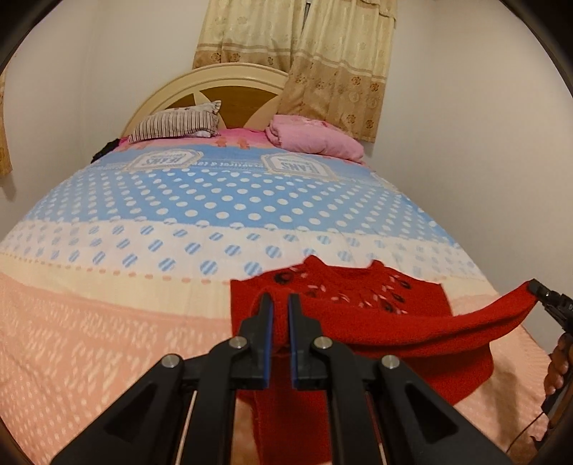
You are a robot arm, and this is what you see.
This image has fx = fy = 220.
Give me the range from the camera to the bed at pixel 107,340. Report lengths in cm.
roughly 20.6 cm
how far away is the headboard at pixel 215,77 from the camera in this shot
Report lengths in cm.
roughly 119.9 cm
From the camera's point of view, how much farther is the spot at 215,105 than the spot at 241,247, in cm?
roughly 90.6 cm
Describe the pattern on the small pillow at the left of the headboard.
Thin stripes
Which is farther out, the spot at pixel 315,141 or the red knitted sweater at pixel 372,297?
the spot at pixel 315,141
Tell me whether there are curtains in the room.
Yes, there are curtains hanging behind the bed.
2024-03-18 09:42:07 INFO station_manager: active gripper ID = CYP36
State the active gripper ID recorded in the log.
The active gripper ID is CYP36.
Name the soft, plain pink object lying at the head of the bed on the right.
It is a pink pillow.
